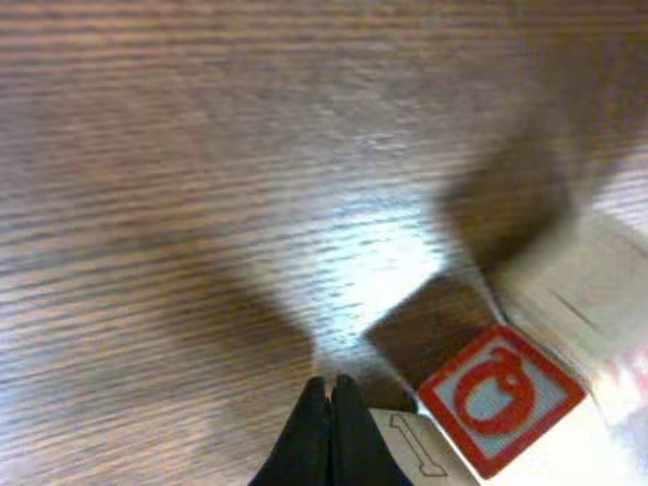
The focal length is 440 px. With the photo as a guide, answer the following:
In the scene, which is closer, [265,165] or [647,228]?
[265,165]

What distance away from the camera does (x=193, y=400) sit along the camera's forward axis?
9.1 centimetres

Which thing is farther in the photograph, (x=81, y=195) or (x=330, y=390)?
(x=330, y=390)

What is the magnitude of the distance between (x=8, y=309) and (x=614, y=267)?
12.4 centimetres

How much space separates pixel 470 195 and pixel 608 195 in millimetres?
45

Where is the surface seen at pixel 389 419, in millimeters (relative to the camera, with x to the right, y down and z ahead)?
(17, 44, 110)

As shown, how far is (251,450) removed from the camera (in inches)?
4.05

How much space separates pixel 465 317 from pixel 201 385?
0.214ft

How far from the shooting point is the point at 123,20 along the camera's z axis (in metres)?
0.062

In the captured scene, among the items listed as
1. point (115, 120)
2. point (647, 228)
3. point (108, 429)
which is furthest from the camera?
point (647, 228)

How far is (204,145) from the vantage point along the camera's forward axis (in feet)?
0.238

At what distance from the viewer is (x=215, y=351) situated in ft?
0.291

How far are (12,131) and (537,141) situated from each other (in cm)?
9.8

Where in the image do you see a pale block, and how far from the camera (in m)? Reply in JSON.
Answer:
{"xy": [408, 446], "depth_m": 0.103}

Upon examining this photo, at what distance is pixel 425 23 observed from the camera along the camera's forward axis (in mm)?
77

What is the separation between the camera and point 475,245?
102 millimetres

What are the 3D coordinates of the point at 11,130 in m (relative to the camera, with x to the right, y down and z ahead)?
(-0.044, -0.016, 0.063)

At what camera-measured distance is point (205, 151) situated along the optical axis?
0.239 feet
